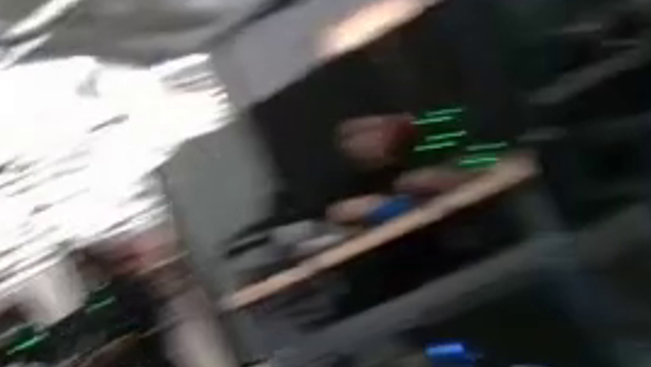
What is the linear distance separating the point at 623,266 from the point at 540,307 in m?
0.784

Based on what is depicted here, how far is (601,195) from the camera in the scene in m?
3.259

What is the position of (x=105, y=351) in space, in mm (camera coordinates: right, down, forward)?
(-1058, 802, 3662)

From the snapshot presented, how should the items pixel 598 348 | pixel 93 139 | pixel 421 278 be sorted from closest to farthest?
pixel 598 348
pixel 421 278
pixel 93 139

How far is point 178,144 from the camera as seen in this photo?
369.1 centimetres

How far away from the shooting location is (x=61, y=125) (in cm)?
387.1

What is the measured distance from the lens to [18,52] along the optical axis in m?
3.840

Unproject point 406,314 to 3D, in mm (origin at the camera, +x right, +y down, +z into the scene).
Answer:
(286, 472, 2828)

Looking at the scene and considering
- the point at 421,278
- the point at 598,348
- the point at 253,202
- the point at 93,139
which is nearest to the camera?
the point at 598,348

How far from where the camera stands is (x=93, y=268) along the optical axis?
3.733 m

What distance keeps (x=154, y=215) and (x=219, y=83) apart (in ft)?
2.370

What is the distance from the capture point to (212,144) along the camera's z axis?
3.663 meters

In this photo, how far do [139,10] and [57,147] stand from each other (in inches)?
30.69

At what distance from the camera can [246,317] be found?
311.9 cm

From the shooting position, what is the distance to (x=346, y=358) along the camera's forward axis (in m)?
3.273

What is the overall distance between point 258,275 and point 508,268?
39.61 inches

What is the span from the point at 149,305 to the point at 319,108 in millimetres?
1237

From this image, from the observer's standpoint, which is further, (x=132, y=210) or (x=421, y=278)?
(x=132, y=210)

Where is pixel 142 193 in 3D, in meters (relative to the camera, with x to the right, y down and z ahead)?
(-0.909, 0.050, 3.860)

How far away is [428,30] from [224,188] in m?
1.140

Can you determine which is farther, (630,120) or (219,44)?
(219,44)

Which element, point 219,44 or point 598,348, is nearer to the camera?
point 598,348

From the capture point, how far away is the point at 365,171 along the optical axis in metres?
3.491
